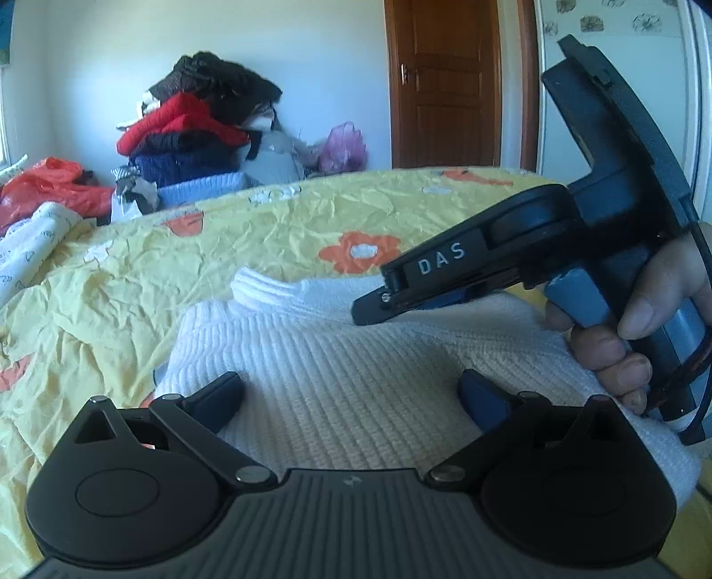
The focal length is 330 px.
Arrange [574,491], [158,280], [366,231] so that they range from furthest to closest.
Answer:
[366,231] → [158,280] → [574,491]

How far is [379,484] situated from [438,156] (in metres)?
2.527

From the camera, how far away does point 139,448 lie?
6.0 cm

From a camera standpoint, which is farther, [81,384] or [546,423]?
[81,384]

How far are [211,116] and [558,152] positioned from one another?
165.0cm

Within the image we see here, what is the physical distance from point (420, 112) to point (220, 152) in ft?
4.676

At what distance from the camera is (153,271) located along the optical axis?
1.187ft

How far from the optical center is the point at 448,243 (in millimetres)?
113

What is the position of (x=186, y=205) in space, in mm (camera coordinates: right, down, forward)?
(-340, -190, 614)

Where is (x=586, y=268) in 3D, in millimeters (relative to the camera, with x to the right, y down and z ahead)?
(98, -12, 112)

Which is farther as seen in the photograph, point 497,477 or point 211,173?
point 211,173

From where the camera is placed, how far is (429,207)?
1.560ft

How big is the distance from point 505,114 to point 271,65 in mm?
1747

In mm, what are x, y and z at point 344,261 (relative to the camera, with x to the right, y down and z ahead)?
(-7, -38, 354)

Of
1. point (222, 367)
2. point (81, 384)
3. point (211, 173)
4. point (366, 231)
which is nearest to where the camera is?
point (222, 367)

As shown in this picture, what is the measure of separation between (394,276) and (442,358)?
0.146 feet

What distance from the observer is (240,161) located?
63.24 inches

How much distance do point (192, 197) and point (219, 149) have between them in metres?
0.891

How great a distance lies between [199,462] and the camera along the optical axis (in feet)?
0.211

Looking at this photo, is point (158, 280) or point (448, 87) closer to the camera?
point (158, 280)

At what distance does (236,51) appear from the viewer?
5.515ft

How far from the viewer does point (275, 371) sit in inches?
5.50

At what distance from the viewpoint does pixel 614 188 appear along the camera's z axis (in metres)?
0.084
